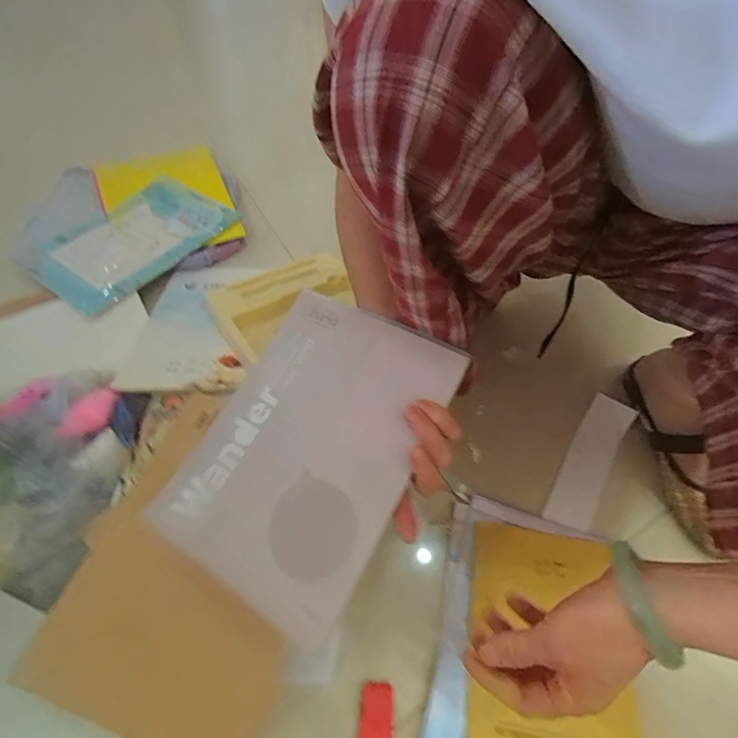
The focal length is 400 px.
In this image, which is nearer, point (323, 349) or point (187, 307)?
point (323, 349)

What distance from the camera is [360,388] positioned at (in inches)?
14.18

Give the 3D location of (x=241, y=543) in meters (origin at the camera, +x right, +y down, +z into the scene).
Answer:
(-0.105, 0.143, 0.325)

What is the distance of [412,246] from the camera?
0.233m

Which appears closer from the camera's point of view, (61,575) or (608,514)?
(61,575)

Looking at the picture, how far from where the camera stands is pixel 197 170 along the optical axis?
2.831 ft

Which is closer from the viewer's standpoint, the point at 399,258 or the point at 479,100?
the point at 479,100

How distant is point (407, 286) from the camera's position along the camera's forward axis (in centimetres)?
28.3

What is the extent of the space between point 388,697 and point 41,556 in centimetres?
33.5

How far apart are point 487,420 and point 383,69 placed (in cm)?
42.6

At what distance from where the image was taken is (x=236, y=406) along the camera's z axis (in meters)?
0.379

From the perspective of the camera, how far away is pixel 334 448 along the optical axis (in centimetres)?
34.6

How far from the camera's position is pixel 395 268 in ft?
0.886

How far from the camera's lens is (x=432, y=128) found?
0.581 ft

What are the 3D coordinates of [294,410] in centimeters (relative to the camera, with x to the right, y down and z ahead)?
(-6.9, 3.9, 36.9)

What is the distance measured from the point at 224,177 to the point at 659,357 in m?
0.808

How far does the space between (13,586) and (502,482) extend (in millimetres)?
484

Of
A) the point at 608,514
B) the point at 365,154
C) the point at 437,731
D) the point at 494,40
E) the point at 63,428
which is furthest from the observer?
the point at 608,514

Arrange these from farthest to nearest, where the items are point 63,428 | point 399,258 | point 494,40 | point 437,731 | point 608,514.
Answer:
point 608,514 > point 63,428 > point 437,731 > point 399,258 > point 494,40

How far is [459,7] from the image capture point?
154mm

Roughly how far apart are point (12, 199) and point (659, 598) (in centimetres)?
88.2

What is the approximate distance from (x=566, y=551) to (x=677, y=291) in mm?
280

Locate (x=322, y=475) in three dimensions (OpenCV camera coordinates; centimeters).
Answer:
(-4.0, 9.1, 33.9)
